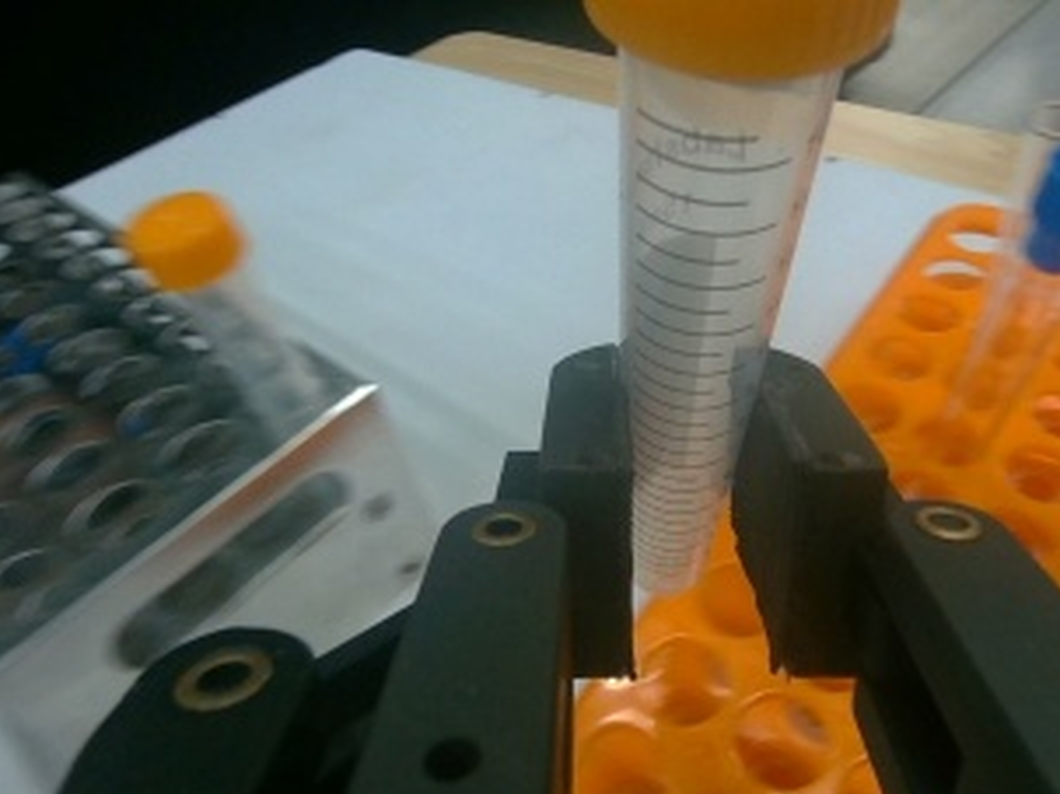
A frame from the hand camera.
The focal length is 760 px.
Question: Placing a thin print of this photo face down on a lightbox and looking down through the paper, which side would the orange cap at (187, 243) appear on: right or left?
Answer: right

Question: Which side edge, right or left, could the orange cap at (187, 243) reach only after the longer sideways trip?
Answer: right

